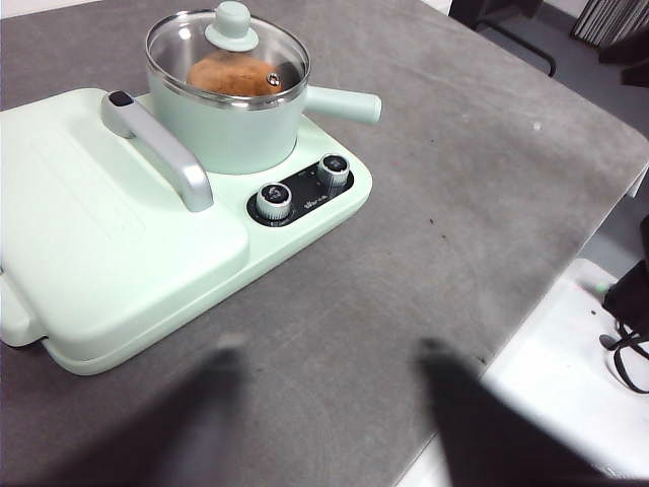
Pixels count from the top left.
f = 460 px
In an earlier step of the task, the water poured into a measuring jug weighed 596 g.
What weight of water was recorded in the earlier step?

596 g

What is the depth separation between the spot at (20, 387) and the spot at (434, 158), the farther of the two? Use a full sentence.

Behind the spot at (20, 387), at a greater camera distance, sits the spot at (434, 158), by 29.5 centimeters.

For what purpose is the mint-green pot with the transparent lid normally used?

Cooking food

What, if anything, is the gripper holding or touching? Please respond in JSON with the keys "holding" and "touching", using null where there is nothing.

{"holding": null, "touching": null}

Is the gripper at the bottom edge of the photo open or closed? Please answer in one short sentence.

The gripper is open.

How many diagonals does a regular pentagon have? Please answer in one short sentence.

A regular pentagon has five diagonals.

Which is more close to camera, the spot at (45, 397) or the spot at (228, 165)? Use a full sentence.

Comparing the spot at (45, 397) with the spot at (228, 165), the nearer to the camera is the spot at (45, 397).

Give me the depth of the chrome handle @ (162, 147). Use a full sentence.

Along the camera's viewing axis, the chrome handle @ (162, 147) is 37.7 centimeters out.

